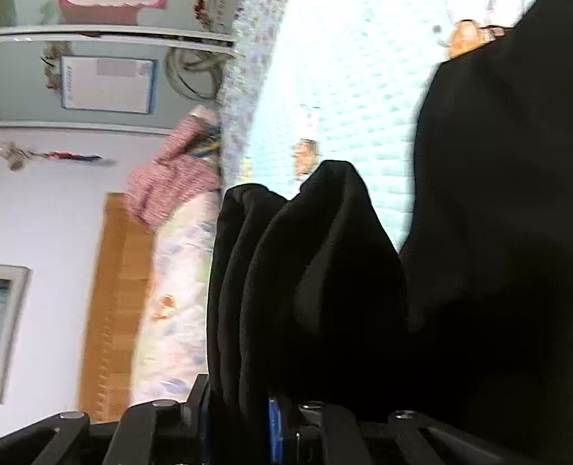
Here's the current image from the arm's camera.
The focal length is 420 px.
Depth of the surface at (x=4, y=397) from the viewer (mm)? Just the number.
1469
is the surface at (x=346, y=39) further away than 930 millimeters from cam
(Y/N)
N.
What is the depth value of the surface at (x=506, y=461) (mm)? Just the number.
63
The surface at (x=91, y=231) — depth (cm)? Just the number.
218.2
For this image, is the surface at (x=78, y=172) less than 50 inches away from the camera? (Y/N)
N.
